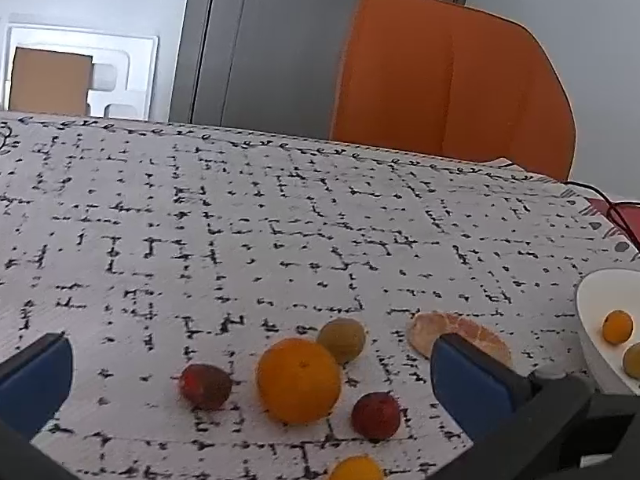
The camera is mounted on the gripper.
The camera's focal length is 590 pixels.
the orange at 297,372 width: 4.0 cm.
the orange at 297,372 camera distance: 26.3 cm.
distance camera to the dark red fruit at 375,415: 26.6 cm.
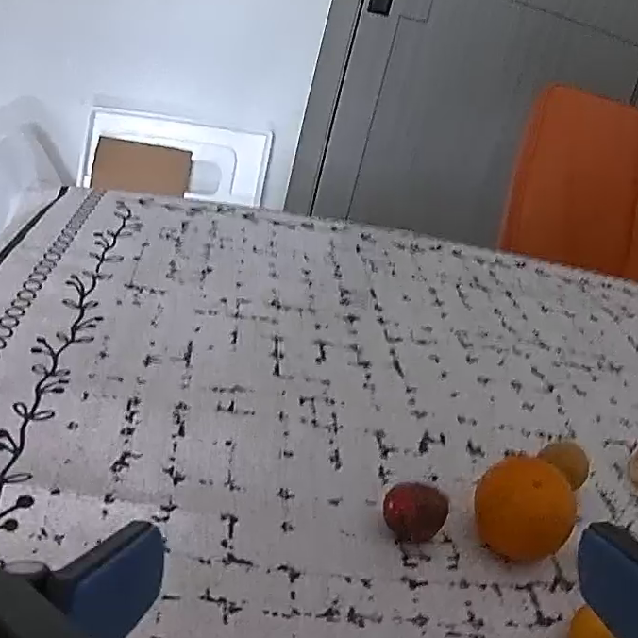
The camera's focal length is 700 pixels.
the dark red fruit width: 2.5 cm.
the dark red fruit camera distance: 25.8 cm.
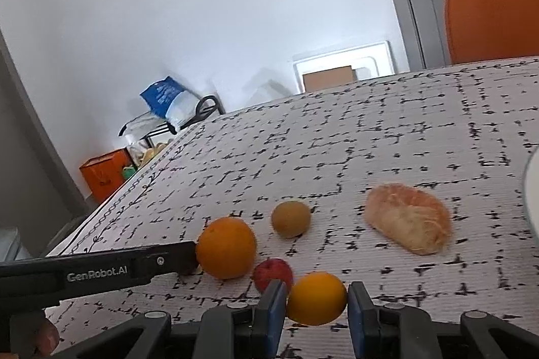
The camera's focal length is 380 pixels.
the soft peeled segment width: 3.5 cm.
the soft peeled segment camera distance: 22.1 cm.
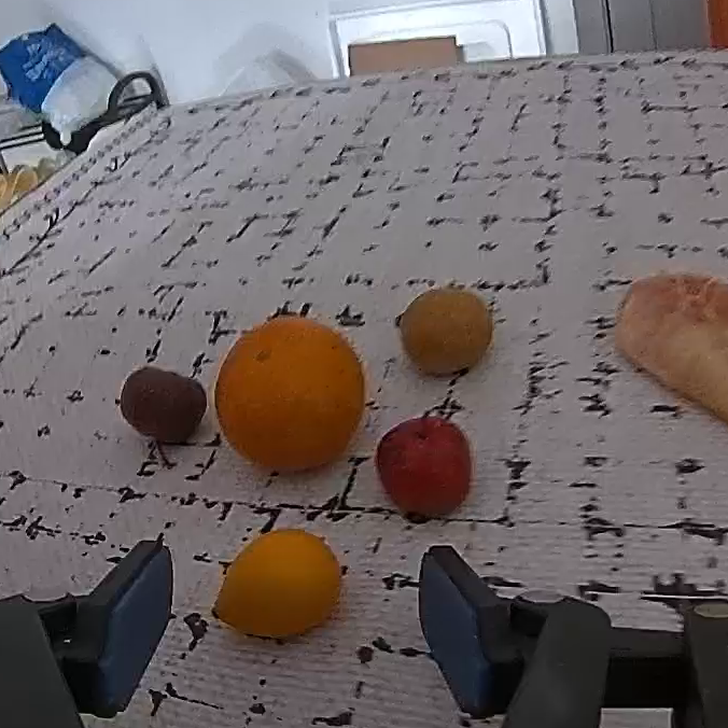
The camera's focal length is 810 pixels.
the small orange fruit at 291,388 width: 3.9 cm.
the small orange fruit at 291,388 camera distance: 20.3 cm.
